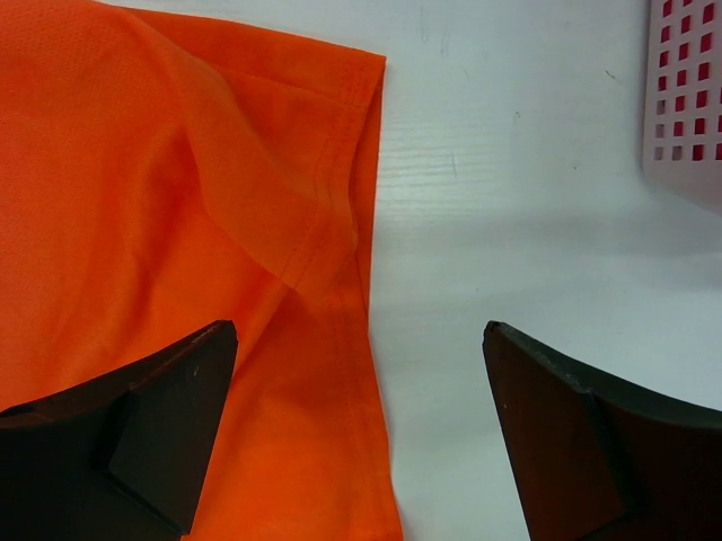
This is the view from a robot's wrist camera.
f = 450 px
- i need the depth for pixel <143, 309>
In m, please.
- 0.20 m.
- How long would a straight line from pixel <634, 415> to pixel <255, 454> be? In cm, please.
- About 19 cm.
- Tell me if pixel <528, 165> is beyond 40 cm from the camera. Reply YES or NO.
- NO
